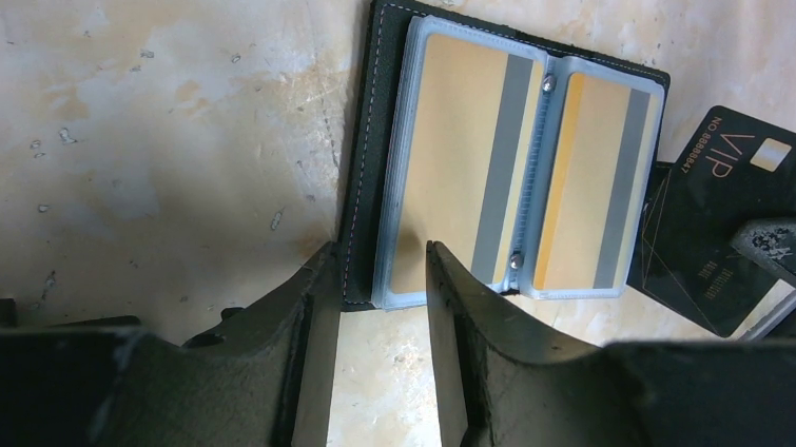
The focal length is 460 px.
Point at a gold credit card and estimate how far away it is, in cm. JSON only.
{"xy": [479, 88], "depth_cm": 15.3}
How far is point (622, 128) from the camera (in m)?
0.189
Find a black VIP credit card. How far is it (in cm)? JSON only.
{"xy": [742, 177], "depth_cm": 18.3}
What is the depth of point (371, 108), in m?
0.140
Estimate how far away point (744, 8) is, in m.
0.234
